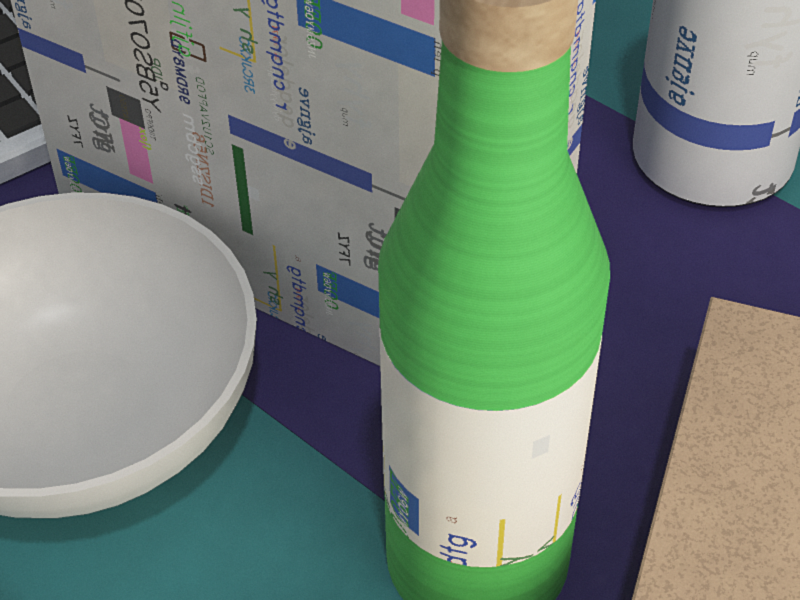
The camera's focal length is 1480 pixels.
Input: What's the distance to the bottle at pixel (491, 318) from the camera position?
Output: Around 35.9 cm
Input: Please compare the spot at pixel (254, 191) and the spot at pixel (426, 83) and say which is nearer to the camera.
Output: The spot at pixel (426, 83)
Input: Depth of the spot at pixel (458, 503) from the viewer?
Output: Around 41.4 cm
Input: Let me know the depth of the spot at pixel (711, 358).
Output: Around 48.0 cm
